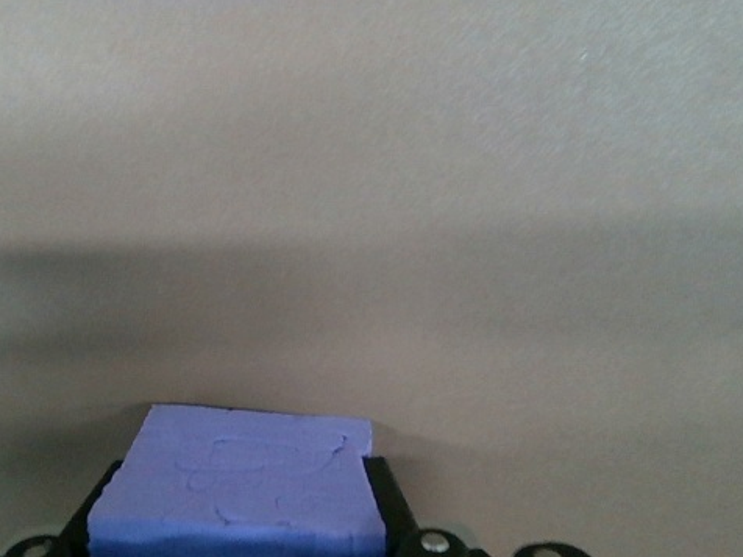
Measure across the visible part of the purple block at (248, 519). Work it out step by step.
Real size: about 5.6 cm
Edges: (89, 519), (380, 519)
Apparent size = 380 - 89 = 291 px
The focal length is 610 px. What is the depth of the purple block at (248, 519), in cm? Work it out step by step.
Depth = focal length * real size / apparent size = 610 * 5.6 / 291 = 11.7 cm
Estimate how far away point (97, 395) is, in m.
0.172
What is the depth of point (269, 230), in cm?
16.2
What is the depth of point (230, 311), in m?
0.166
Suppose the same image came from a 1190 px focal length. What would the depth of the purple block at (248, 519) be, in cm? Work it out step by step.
Depth = focal length * real size / apparent size = 1190 * 5.6 / 291 = 22.9 cm
